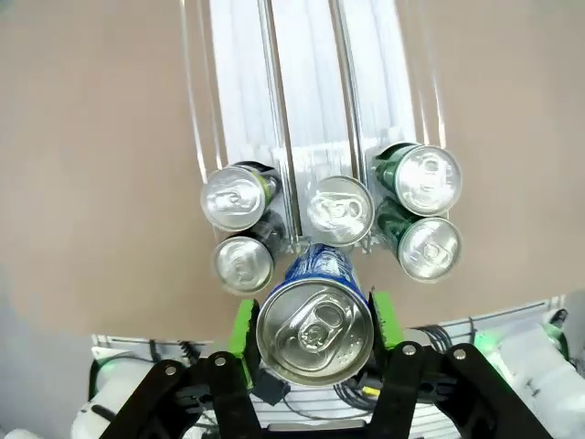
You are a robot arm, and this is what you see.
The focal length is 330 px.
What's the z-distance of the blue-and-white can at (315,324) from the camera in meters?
0.134
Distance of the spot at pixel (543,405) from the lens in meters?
0.368
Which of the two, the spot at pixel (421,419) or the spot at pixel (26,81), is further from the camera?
spot at pixel (421,419)
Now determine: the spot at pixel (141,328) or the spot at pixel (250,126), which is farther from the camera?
spot at pixel (141,328)
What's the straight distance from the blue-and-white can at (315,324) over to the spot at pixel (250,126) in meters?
0.274
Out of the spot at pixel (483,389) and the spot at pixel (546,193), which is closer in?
spot at pixel (483,389)
